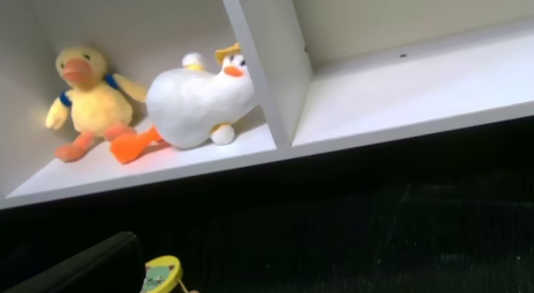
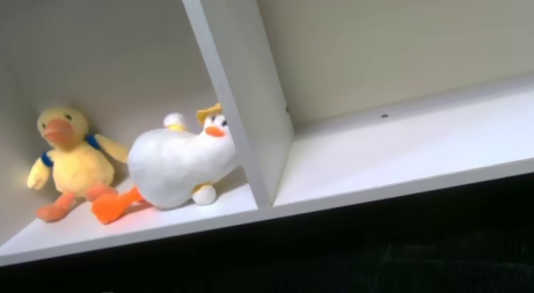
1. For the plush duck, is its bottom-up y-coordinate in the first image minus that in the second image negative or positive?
positive
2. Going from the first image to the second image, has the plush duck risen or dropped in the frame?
dropped
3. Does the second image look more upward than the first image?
yes
